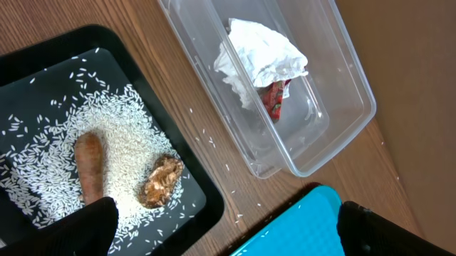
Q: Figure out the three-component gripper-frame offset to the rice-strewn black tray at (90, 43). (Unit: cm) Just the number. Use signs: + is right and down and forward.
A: (-16.0, -4.4, +21.2)
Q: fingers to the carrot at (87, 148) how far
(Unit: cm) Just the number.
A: 21.1
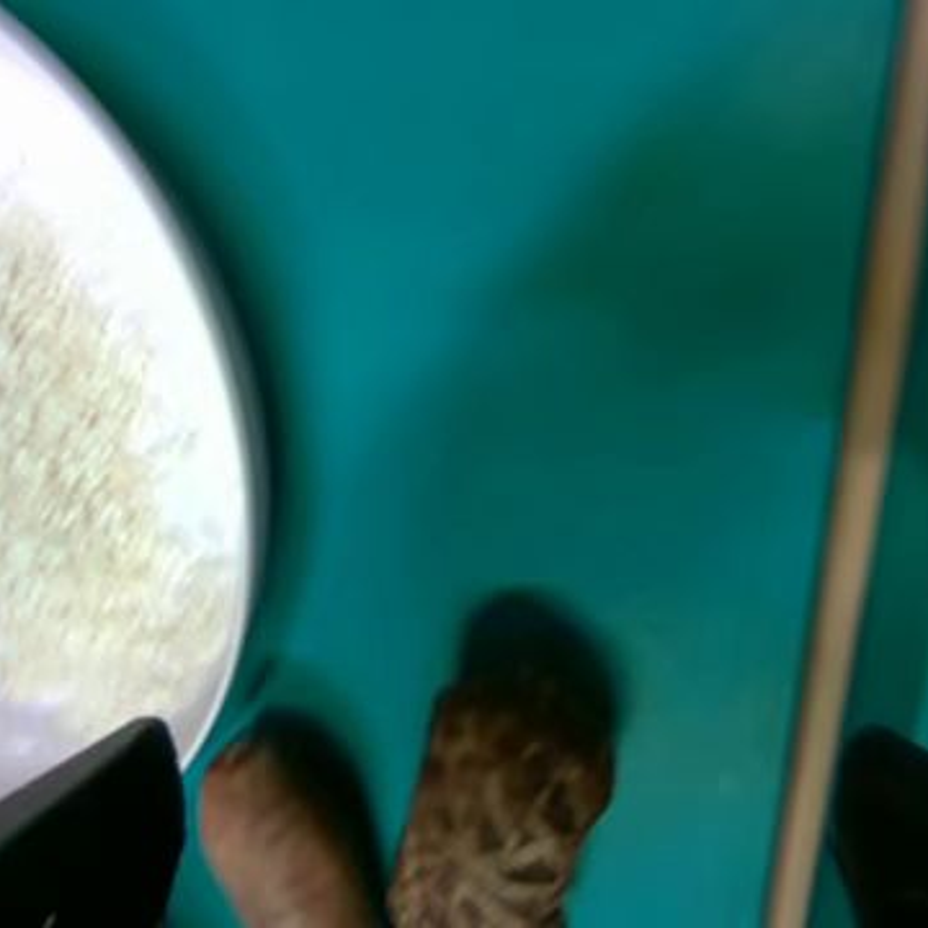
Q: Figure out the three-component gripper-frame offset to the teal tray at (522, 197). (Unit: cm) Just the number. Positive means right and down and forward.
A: (+0.2, -5.3, +7.4)
